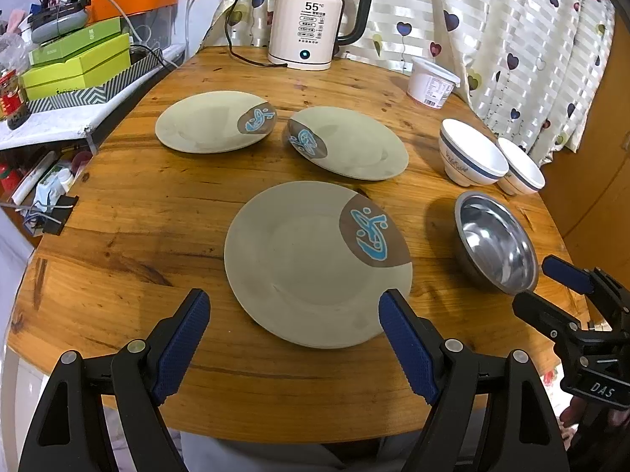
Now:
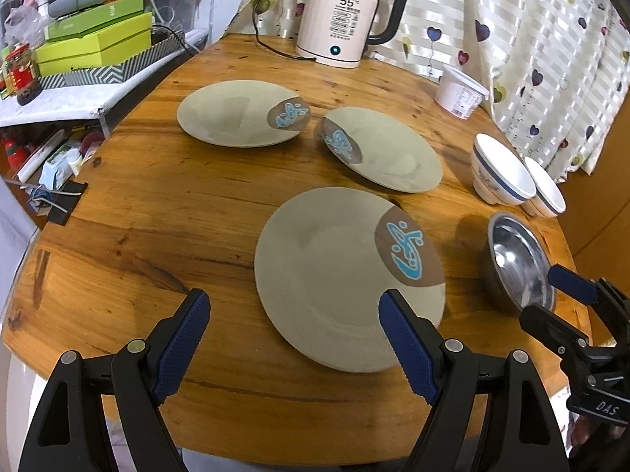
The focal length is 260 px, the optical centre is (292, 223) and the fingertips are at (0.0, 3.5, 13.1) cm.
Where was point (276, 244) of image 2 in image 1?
[244, 237]
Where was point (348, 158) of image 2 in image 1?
[312, 154]
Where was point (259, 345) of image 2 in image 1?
[232, 327]
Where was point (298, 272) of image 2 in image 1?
[266, 261]
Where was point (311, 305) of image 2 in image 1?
[278, 288]
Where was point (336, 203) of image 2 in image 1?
[300, 196]
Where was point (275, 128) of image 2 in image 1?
[244, 133]
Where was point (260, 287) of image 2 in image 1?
[229, 276]
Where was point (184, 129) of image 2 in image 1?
[161, 141]
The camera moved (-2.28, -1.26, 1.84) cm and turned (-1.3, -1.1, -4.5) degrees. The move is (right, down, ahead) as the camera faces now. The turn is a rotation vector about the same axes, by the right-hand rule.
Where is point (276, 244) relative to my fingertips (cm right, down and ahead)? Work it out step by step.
In image 1: (244, 237)
Lens distortion: small
Without the rotation = (244, 237) rotated by (1.3, 1.1, 4.5) degrees = (248, 227)
Shift in x = 248 − 276 = -28 px
Pixels from centre = 248 − 292 = -44 px
Depth = (focal length × move right − pixels from centre × move ahead) ÷ shift = (260 × (-2.28) − (-44) × 1.84) ÷ (-28) = (-592.8 − (-80.96)) ÷ (-28) = -511.84 ÷ (-28) = 18.3 cm
Right of the camera = (x − centre x) × depth ÷ focal length = (276 − 292) × 18.3 ÷ 260 = -1.1 cm
Down from the camera = (y − centre y) × depth ÷ focal length = (244 − 223) × 18.3 ÷ 260 = 1.5 cm
Offset = (right, down, depth) − fingertips = (-1.1, 1.5, 18.3) − (0.0, 3.5, 13.1) = (-1.1, -2.0, 5.2) cm
Between the fingers? no
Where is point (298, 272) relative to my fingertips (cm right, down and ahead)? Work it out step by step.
In image 1: (266, 261)
Lens distortion: small
Without the rotation = (266, 261) rotated by (1.3, 1.1, 4.5) degrees = (268, 253)
Shift in x = 268 − 298 = -30 px
Pixels from centre = 268 − 292 = -24 px
Depth = (focal length × move right − pixels from centre × move ahead) ÷ shift = (260 × (-2.28) − (-24) × 1.84) ÷ (-30) = (-592.8 − (-44.16)) ÷ (-30) = -548.64 ÷ (-30) = 18.3 cm
Right of the camera = (x − centre x) × depth ÷ focal length = (298 − 292) × 18.3 ÷ 260 = 0.4 cm
Down from the camera = (y − centre y) × depth ÷ focal length = (272 − 223) × 18.3 ÷ 260 = 3.4 cm
Offset = (right, down, depth) − fingertips = (0.4, 3.4, 18.3) − (0.0, 3.5, 13.1) = (0.4, -0.1, 5.2) cm
Between the fingers? no
